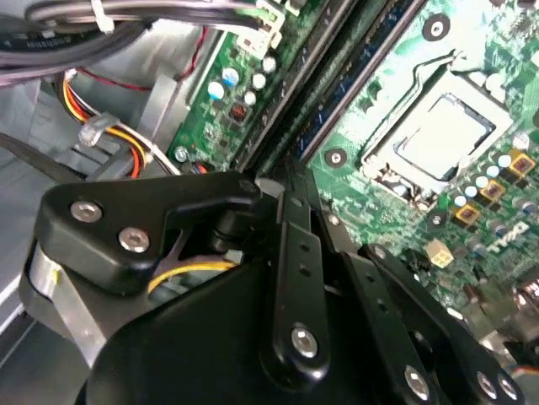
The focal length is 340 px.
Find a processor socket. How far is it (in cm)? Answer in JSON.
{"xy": [453, 121], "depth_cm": 16.4}
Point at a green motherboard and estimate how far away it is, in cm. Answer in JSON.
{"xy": [424, 164], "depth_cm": 17.6}
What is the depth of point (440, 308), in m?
0.106
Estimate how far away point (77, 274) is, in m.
0.071
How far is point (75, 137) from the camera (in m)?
0.159
